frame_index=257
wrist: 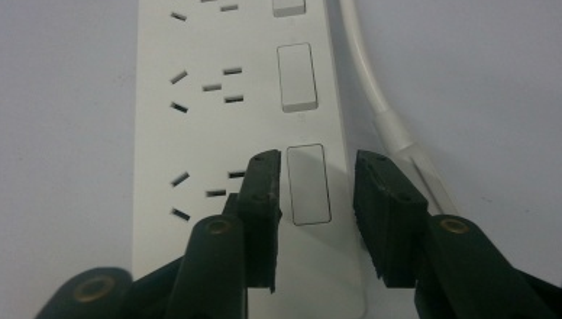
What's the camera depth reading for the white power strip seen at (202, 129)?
0.128 m

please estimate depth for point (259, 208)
0.069 m

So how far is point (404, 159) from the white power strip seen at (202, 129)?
0.078 m

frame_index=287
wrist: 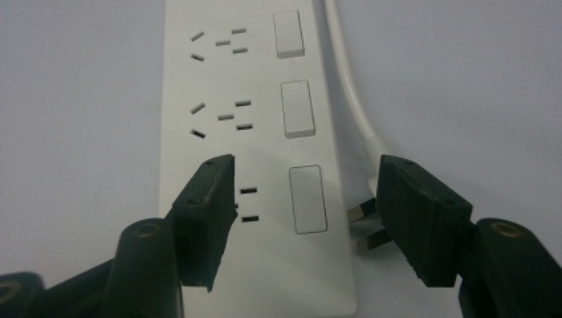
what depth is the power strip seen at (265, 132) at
0.138 m

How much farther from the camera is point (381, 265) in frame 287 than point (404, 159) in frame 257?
0.033 m

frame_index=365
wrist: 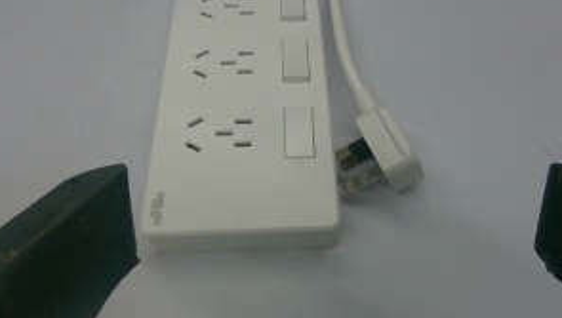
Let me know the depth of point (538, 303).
0.179 m

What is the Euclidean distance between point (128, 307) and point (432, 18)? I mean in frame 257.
0.170 m

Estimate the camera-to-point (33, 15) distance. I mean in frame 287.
0.210 m

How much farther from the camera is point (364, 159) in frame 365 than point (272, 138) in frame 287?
0.070 m

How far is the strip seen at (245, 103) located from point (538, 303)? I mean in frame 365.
0.163 m

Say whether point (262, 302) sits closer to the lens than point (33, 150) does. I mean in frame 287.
yes

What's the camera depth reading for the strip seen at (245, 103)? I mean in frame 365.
0.206 m

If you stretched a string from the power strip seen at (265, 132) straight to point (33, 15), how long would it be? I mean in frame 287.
0.209 m

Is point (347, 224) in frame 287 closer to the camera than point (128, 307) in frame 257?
no

